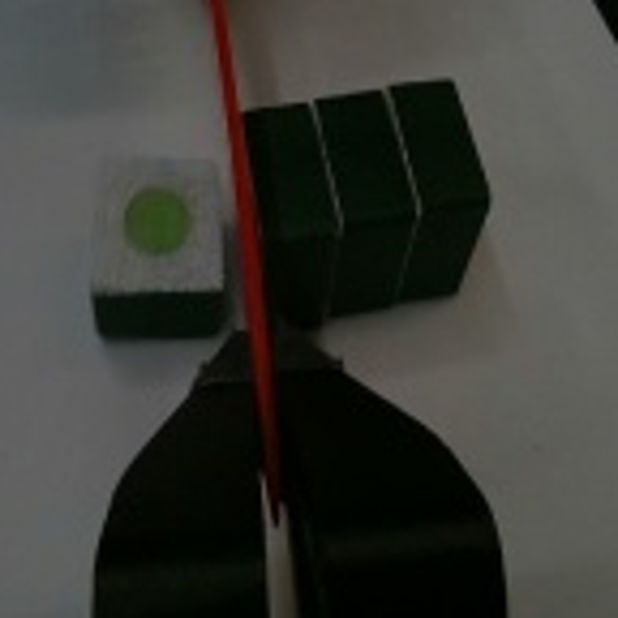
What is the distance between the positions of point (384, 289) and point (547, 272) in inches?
2.13

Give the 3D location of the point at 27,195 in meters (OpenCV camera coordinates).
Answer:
(-0.087, -0.026, 0.196)

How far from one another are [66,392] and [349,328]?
7.8cm

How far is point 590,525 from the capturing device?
0.17m

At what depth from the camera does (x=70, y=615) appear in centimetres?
15.1

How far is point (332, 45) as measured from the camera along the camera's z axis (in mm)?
234

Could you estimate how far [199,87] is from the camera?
22.0 centimetres

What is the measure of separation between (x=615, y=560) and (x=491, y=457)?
0.03 m

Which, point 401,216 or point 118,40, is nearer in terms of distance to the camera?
point 401,216

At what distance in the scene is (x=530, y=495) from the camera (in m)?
0.17

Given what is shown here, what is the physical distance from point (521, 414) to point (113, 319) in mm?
110

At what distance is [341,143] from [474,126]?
7.3 cm

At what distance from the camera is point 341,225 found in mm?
161

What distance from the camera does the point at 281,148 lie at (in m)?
0.17

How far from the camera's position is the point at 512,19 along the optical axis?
0.812 feet

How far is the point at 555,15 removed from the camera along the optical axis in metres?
0.25

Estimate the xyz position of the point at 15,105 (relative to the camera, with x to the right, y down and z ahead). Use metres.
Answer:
(-0.098, -0.051, 0.210)

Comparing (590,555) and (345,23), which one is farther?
(345,23)

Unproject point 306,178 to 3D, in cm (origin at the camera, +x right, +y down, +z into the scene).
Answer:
(-0.1, -2.5, 16.5)

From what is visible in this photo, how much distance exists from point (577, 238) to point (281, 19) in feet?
0.38

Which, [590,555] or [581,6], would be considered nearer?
[590,555]
